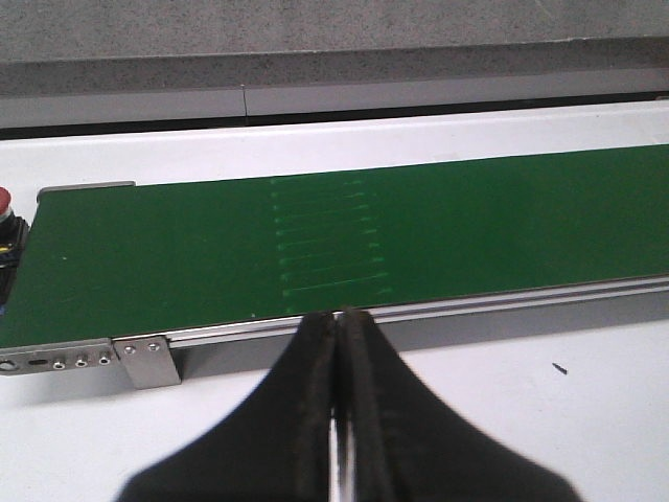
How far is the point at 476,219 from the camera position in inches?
16.78

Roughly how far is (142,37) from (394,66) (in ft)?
0.889

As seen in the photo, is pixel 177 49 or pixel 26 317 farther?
pixel 177 49

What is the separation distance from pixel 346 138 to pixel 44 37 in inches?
13.18

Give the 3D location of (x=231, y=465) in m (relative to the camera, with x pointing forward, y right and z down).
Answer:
(0.061, -0.012, 0.028)

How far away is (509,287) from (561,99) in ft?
1.258

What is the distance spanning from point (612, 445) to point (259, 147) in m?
0.433

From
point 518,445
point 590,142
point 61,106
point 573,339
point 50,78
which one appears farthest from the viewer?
point 590,142

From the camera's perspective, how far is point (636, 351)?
1.399 ft

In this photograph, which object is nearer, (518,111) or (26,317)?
(26,317)

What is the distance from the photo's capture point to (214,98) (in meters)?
0.585

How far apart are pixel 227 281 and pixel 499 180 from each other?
0.253m

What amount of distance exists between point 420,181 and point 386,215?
0.179ft

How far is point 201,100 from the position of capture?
0.585 meters

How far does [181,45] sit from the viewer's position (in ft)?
1.760

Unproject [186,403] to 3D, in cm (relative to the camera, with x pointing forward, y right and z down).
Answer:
(38.4, -11.1, 13.0)

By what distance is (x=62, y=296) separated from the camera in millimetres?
361

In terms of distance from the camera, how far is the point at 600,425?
38.4cm

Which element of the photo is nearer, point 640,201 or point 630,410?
point 630,410

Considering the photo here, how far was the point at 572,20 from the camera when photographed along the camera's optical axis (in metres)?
0.612

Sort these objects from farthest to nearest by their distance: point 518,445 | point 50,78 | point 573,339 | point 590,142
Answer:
point 590,142
point 50,78
point 573,339
point 518,445

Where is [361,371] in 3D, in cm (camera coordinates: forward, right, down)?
(8.8, 0.4, 2.5)

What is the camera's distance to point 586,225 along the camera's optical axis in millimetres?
425
